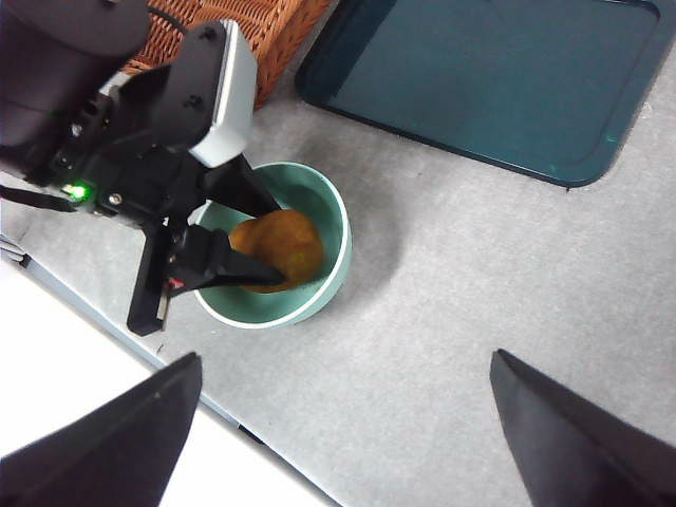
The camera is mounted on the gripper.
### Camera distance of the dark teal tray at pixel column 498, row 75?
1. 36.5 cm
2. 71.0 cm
1

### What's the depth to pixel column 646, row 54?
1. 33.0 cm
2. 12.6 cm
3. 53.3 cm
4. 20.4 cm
1

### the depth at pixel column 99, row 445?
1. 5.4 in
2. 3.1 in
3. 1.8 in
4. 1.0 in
2

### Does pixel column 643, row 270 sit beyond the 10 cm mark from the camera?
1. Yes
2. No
1

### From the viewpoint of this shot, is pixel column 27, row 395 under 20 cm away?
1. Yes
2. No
2

